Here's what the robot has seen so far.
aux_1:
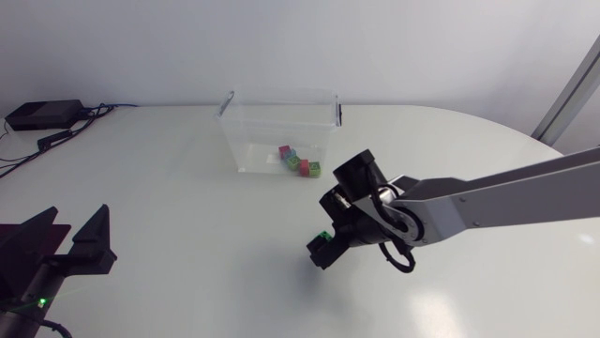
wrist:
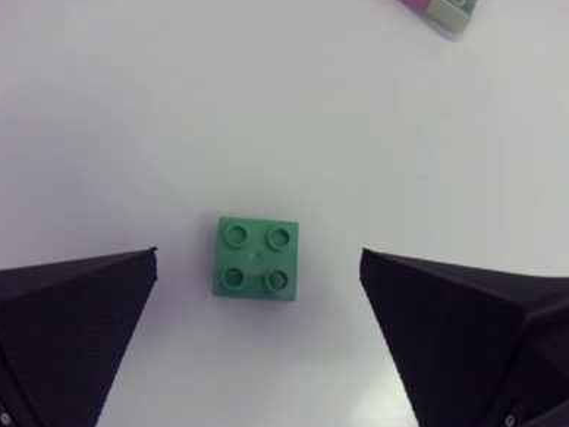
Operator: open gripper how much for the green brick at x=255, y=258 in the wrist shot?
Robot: 0.031 meters
